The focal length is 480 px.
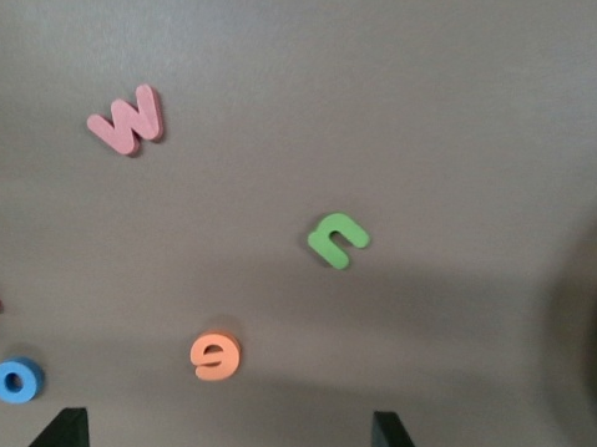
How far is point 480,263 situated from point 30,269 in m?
0.233

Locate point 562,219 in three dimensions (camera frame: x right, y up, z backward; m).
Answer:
(0.130, 0.002, -0.247)

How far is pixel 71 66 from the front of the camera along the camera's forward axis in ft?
0.757

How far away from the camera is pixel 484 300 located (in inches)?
9.91

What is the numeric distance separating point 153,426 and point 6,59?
0.205 metres

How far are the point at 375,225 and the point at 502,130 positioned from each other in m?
0.076

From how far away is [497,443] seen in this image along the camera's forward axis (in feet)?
0.862

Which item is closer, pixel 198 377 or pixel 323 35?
pixel 323 35

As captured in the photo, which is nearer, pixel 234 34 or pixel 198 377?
pixel 234 34

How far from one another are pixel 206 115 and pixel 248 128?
2.2cm

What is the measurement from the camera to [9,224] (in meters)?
0.240

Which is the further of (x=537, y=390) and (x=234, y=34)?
(x=537, y=390)

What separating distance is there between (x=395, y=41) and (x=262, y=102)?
0.225ft

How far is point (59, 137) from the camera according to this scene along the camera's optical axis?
0.235 metres

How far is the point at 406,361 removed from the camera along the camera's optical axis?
25.6 cm

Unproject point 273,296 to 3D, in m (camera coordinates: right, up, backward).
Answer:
(-0.013, -0.038, -0.249)

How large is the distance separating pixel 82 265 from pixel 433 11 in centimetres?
21.2

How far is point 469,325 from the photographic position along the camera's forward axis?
0.253 m

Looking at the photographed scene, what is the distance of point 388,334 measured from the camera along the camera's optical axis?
253 millimetres

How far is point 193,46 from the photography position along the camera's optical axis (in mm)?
231

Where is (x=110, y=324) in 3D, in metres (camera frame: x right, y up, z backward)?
(-0.100, -0.054, -0.249)
